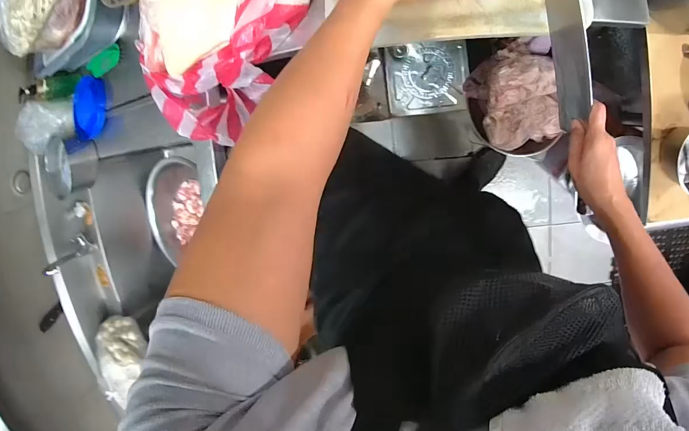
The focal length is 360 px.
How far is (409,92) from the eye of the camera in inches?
38.00

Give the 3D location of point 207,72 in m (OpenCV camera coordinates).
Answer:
(-0.241, -0.227, 0.535)

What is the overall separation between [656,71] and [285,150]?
621 millimetres

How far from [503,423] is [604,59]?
1020mm

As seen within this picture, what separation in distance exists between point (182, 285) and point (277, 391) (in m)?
0.099

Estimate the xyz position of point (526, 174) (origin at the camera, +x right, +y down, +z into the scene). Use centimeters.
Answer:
(70.2, -15.1, 124.9)

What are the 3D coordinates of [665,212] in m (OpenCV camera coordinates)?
(0.574, 0.012, 0.453)

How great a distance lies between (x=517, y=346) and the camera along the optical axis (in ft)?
0.620

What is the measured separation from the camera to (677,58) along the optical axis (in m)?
0.375

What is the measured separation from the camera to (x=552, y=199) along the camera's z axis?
1252mm

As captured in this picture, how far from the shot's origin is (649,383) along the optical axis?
0.436ft

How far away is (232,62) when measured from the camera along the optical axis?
514 mm

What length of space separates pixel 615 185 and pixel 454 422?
352 millimetres

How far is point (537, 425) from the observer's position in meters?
0.141

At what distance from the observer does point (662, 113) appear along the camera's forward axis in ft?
1.363

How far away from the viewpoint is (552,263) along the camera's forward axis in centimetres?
131.0
